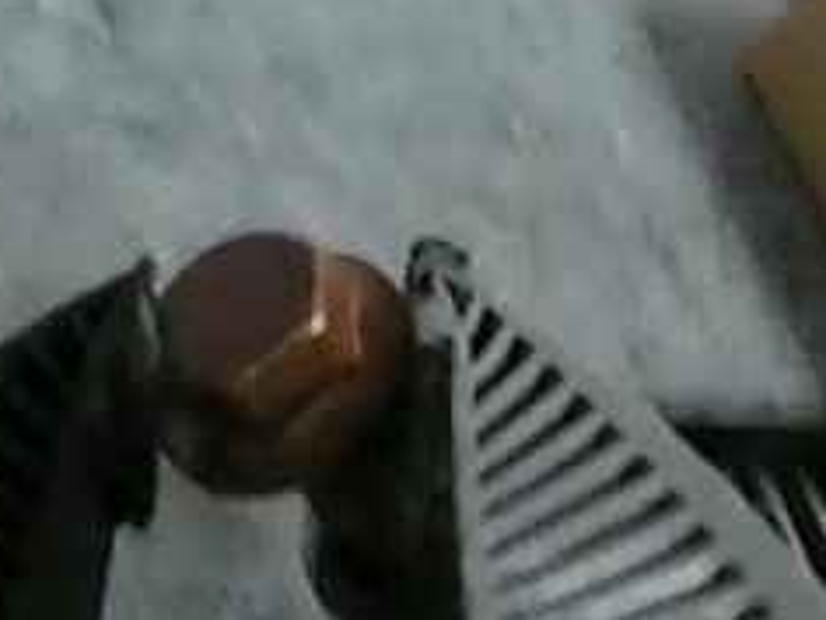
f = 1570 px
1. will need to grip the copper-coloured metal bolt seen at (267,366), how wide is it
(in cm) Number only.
1.9
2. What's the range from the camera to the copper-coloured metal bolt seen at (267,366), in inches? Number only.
4.8
